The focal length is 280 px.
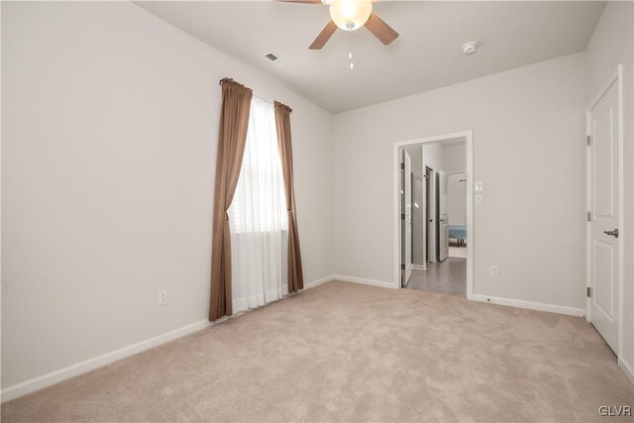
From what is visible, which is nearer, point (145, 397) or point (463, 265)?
point (145, 397)

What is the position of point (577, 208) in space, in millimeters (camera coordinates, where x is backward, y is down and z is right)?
(-2924, -31, 2709)

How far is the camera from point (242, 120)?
3.00m

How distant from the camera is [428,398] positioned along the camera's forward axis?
5.40ft

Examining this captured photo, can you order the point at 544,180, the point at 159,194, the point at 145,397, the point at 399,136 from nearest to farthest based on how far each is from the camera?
the point at 145,397
the point at 159,194
the point at 544,180
the point at 399,136

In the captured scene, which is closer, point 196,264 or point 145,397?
point 145,397

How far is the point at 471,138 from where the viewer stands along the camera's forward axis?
3.49 meters

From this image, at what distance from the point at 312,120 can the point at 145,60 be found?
2374 millimetres

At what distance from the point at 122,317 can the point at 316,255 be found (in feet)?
8.60

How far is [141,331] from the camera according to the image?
2.28m

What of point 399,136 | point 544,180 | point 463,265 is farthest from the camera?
point 463,265

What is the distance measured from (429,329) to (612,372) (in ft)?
3.90

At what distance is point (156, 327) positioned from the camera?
2.37 m

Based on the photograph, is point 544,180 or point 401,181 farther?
point 401,181

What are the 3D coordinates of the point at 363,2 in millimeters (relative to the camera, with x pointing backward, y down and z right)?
(-1763, -1313, 289)

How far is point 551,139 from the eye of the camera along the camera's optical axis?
305 centimetres

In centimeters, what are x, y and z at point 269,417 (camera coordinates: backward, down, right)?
(-151, 111, -25)

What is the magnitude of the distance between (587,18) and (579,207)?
1737mm

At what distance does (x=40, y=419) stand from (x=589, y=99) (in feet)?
16.0

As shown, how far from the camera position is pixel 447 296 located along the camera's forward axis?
3609 mm

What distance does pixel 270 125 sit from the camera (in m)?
3.48

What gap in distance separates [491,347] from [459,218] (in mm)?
7495

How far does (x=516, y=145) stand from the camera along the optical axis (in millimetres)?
3230
